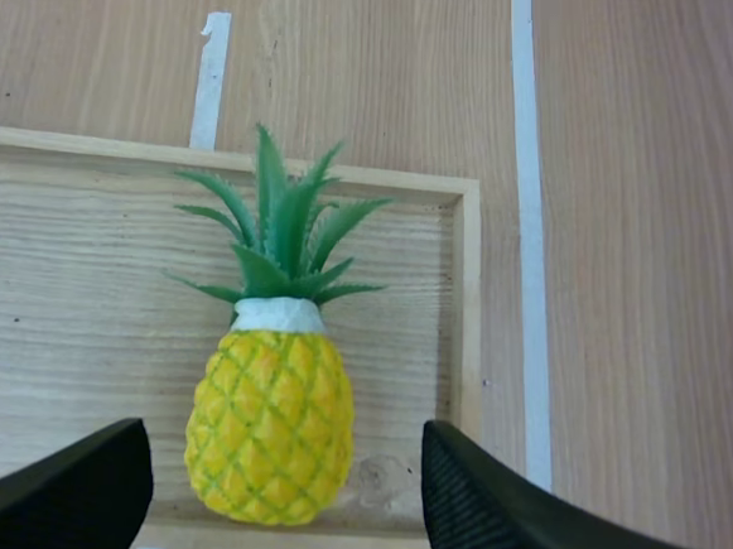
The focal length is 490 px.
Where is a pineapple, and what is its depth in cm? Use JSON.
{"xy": [271, 423], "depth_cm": 14.7}
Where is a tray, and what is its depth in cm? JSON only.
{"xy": [49, 304], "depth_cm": 20.4}
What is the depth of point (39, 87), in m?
0.23
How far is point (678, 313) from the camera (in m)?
0.24
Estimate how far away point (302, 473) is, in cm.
14.8
